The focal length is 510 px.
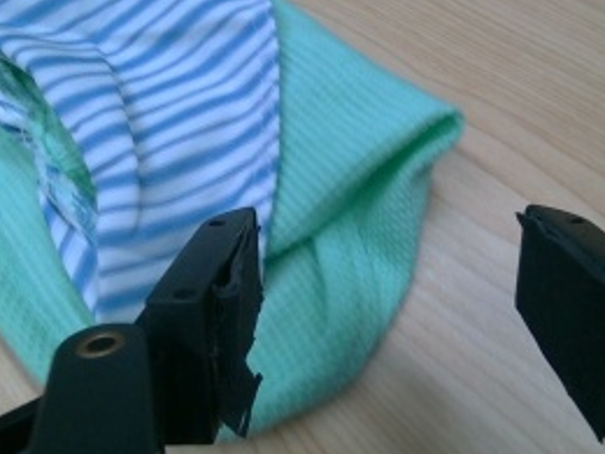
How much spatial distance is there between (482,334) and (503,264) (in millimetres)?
23

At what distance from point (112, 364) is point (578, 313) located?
0.223 ft

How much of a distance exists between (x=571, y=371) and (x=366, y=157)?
3.12 inches

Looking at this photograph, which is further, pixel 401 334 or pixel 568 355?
pixel 401 334

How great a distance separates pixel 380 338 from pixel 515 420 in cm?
4.1

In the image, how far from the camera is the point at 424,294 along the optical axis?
147 millimetres

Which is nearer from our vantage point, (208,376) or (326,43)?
(208,376)

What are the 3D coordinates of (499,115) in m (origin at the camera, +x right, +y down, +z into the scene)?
(0.071, -0.040, 0.176)

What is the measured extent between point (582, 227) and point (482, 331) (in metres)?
0.063

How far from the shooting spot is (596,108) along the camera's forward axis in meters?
0.174

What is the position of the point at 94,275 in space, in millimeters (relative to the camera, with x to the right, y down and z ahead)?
(-56, 13, 141)

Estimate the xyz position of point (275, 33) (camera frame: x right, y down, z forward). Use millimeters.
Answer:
(-8, -61, 159)

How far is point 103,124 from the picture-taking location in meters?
0.147

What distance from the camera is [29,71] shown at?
151 millimetres

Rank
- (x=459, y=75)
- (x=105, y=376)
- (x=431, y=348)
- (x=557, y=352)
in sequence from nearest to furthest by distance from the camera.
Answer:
1. (x=105, y=376)
2. (x=557, y=352)
3. (x=431, y=348)
4. (x=459, y=75)

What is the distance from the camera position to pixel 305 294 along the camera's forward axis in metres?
0.142

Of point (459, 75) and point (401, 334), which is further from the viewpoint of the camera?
point (459, 75)

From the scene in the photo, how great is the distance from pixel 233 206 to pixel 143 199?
0.025m

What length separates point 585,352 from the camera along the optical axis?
0.247 feet

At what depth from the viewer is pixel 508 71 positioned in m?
0.185

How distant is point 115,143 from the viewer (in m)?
0.145

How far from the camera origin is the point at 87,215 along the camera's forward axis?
0.479 ft

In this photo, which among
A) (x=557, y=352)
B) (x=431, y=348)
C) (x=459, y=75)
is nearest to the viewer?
(x=557, y=352)
